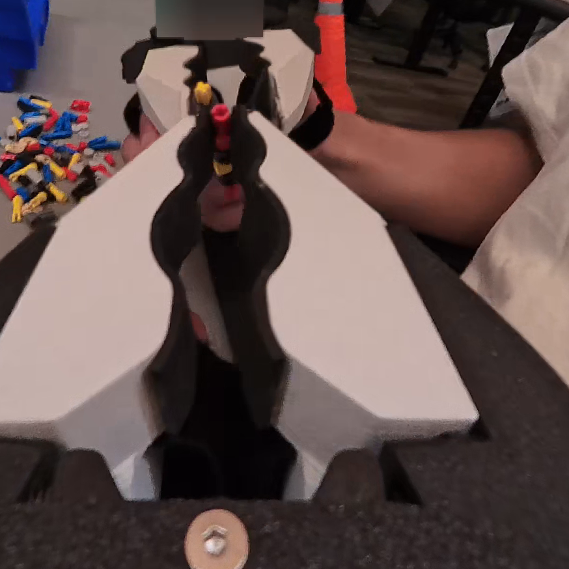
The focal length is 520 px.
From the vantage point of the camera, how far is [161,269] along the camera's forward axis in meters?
0.09

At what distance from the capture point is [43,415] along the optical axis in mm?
66

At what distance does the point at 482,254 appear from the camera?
36.6 cm

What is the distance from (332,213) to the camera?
0.330ft

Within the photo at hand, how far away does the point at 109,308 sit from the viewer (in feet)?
0.26

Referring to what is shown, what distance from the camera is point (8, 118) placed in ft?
1.23

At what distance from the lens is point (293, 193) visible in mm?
104

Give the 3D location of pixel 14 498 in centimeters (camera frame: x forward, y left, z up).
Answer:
(5.9, 3.0, -2.3)

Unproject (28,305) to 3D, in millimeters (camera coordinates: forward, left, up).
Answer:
(79, 39, -3)

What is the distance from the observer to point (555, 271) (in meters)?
0.33

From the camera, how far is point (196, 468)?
8.87 inches

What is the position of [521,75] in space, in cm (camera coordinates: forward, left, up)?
(38.4, -17.3, 15.6)
